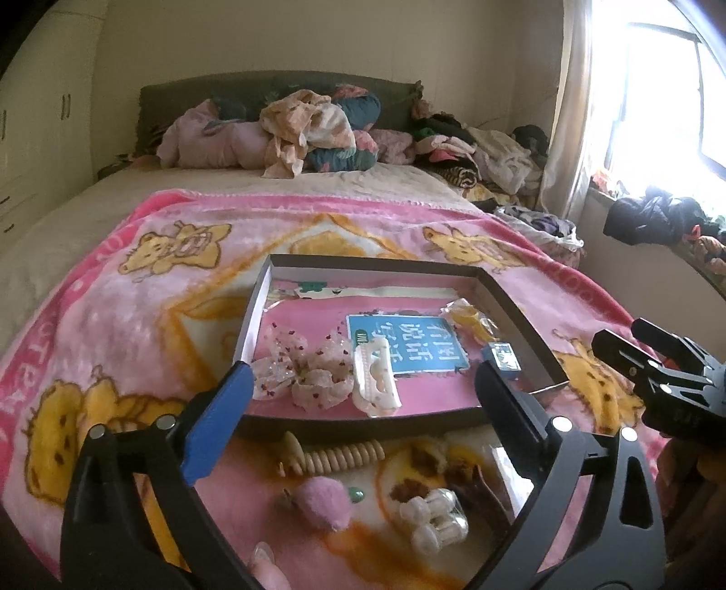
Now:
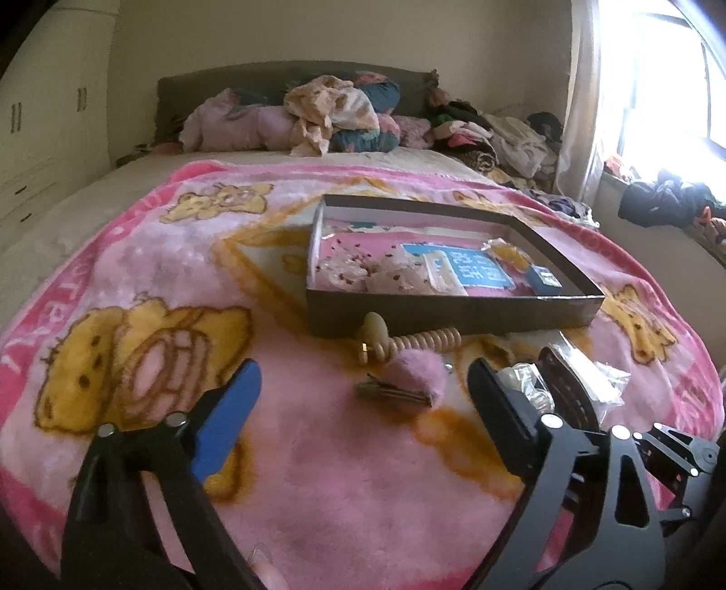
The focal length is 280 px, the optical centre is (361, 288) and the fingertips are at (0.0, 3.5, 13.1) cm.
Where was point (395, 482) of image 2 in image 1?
[307, 586]
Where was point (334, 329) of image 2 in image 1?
[258, 437]
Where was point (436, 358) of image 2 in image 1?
[341, 493]
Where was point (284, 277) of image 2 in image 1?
[220, 367]
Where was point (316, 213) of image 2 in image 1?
[260, 280]
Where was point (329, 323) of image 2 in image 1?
[252, 434]
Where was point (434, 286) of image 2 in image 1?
[362, 394]
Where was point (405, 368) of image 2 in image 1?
[309, 503]
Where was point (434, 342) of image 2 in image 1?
[354, 459]
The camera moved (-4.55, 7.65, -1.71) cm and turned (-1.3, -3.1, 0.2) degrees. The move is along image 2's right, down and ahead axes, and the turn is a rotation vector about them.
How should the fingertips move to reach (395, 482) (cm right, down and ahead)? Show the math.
In image 1: (307, 586)
Lens distortion: too large to triangulate
Depth ≈ 11.6 cm
Right of the camera ≈ 1.7 cm
Down from the camera ≈ 9.8 cm
Offset = (right, down, depth) − fingertips = (1.7, 9.8, 11.6) − (0.0, 3.5, 13.1) = (1.7, 6.3, -1.5) cm
Between the fingers? no
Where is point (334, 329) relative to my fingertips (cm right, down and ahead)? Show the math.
In image 1: (258, 437)
Lens distortion: too large to triangulate
Depth ≈ 19.4 cm
Right of the camera = (x − centre x) × depth / focal length = (334 − 361) × 19.4 / 280 = -1.9 cm
Down from the camera = (y − centre y) × depth / focal length = (329 − 288) × 19.4 / 280 = 2.8 cm
Offset = (right, down, depth) − fingertips = (-1.9, 2.8, 19.4) − (0.0, 3.5, 13.1) = (-1.9, -0.7, 6.3) cm
Between the fingers? no
